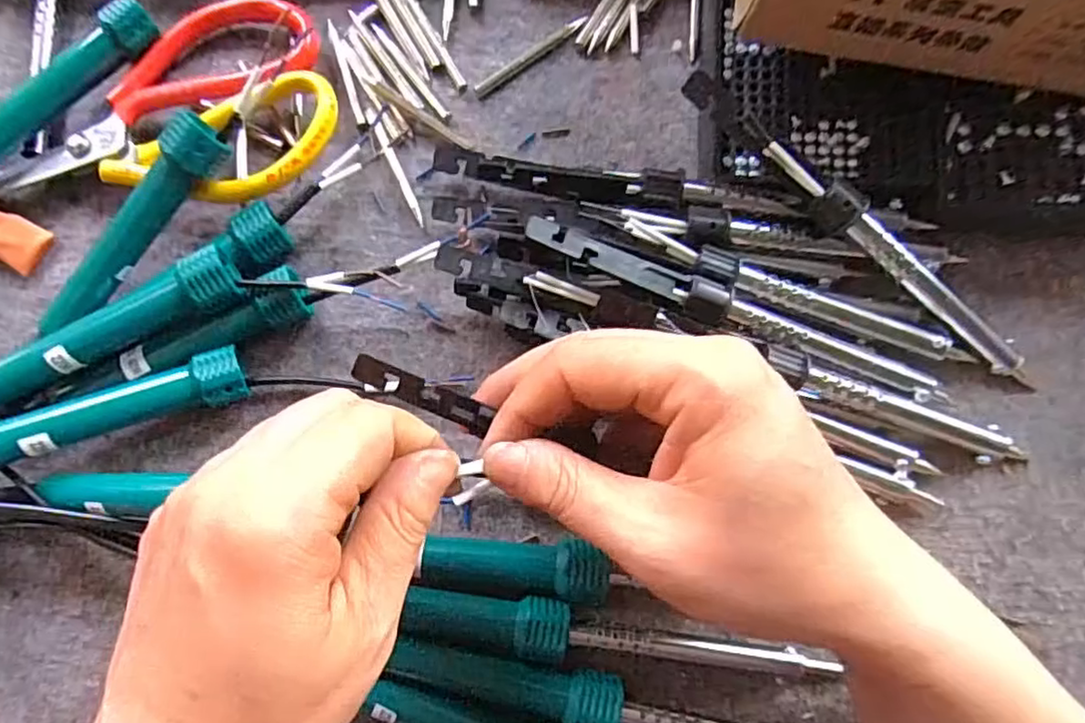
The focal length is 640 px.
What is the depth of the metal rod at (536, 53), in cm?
30.8
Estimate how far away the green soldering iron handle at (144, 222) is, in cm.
28.3
